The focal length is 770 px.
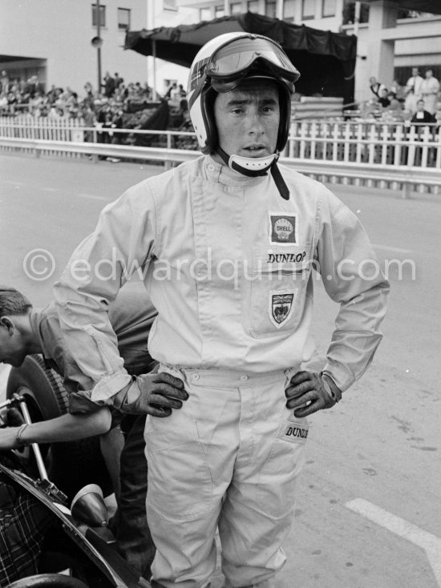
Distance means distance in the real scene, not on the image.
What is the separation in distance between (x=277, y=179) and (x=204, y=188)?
218mm

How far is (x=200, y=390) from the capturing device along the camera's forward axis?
2.10 metres

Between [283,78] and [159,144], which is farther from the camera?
[159,144]

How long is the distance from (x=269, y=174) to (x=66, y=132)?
19.6 metres

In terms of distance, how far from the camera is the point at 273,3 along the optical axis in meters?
45.3

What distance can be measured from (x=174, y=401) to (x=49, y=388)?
1.19 m

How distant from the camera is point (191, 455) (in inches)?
83.1

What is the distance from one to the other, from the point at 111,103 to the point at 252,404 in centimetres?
2161

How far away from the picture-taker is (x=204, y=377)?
210 centimetres

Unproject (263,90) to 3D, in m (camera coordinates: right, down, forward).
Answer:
(0.12, -0.56, 2.12)

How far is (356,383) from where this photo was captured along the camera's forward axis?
15.1ft

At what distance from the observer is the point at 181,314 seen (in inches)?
84.0

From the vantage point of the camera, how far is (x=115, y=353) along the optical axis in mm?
2143

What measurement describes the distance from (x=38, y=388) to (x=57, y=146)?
670 inches

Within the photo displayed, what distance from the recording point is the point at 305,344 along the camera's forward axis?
2209 millimetres

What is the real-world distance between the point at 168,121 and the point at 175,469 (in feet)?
57.2

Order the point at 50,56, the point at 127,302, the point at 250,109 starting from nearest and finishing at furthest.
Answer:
the point at 250,109 → the point at 127,302 → the point at 50,56

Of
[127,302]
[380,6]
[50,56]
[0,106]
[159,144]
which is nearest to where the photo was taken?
[127,302]

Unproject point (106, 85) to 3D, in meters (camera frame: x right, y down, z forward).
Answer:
(-3.92, -7.17, 26.30)

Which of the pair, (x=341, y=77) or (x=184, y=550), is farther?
(x=341, y=77)

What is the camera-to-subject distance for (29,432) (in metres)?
2.61

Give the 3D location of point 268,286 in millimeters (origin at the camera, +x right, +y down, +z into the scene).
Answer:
(132, -21, 2121)

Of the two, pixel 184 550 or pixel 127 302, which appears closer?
pixel 184 550
